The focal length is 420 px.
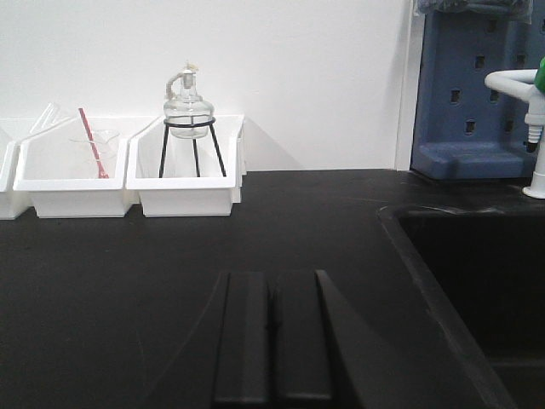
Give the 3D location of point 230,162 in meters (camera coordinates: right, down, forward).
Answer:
(-0.060, -0.042, 0.612)

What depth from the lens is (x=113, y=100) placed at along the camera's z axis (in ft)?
2.609

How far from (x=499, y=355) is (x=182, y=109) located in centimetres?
64.1

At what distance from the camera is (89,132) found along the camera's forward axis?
73.0cm

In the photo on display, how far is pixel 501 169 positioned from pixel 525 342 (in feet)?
0.932

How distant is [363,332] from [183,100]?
60.8 centimetres

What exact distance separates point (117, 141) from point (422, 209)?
1.812ft

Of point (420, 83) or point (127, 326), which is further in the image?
point (420, 83)

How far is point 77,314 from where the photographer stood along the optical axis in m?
0.428

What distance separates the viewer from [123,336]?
0.391m

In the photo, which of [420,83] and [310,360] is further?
[420,83]

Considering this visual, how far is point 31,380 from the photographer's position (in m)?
0.342

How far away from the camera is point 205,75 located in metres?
0.779

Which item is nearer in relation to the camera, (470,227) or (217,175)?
(470,227)

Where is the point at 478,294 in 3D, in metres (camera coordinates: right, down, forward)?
(0.313, 0.157, 0.644)

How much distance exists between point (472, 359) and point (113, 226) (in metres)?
0.485

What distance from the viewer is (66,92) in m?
0.788

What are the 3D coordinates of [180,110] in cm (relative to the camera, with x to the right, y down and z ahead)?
(-14.0, -12.4, 64.9)

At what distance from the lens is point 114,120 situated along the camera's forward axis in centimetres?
79.5

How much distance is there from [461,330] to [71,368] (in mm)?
337

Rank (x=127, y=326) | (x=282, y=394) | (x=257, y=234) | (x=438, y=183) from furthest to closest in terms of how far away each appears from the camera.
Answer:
(x=438, y=183), (x=257, y=234), (x=127, y=326), (x=282, y=394)

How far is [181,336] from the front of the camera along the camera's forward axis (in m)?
0.389

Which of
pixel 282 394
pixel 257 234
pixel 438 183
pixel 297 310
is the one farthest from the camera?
pixel 438 183
